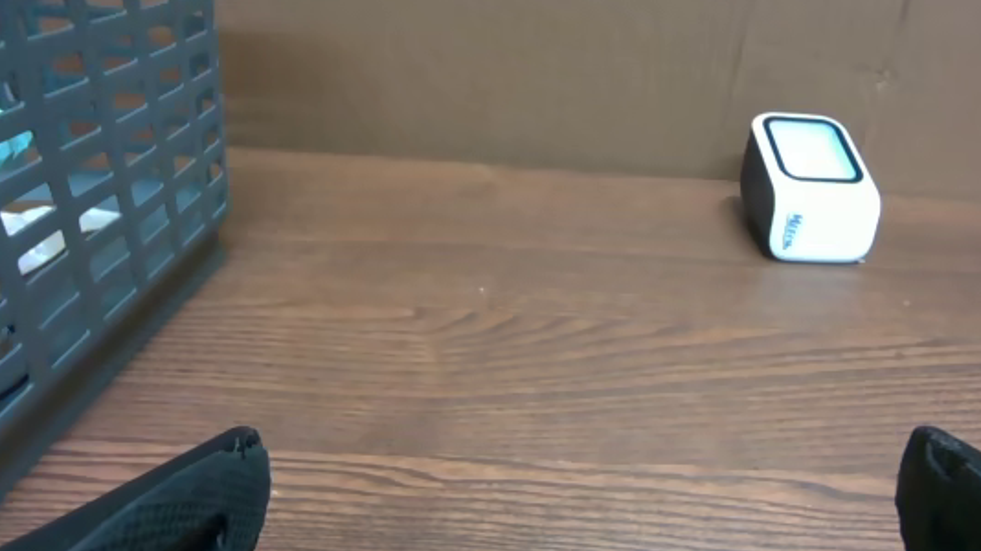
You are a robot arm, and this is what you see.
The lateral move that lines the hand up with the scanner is 19 centimetres right.
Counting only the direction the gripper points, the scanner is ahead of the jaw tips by 37 centimetres.
